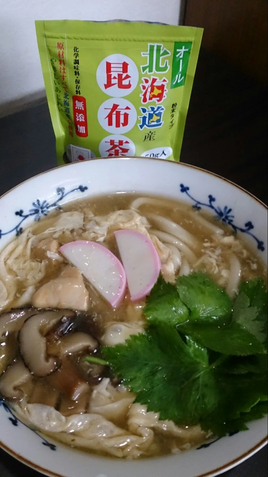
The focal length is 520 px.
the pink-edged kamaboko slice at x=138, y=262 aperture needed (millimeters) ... 25
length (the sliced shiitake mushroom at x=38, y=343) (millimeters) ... 39
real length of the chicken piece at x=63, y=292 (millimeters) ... 37
